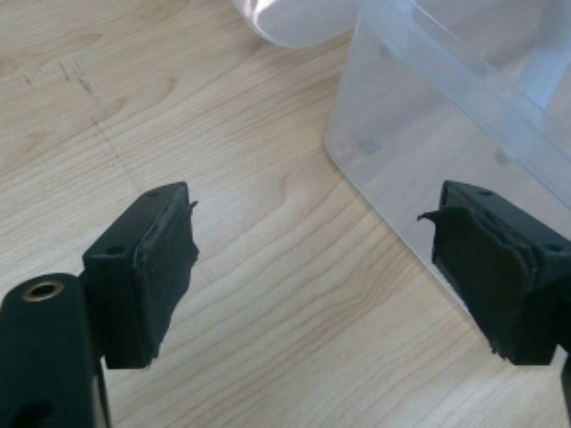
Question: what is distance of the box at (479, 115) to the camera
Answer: Looks like 126 millimeters.

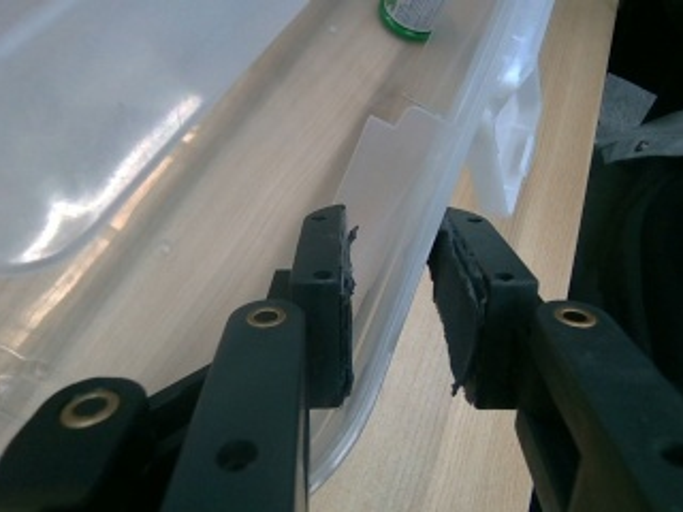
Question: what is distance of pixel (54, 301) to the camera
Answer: Looks like 166 millimeters.

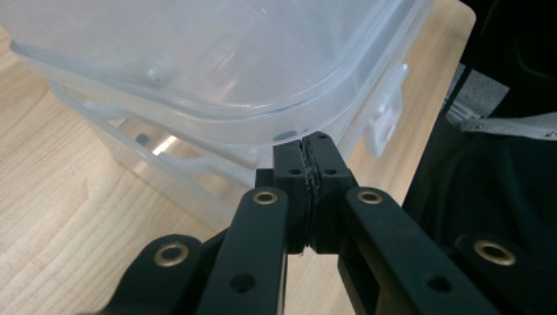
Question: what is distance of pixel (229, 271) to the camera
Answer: Looks like 54 millimeters.

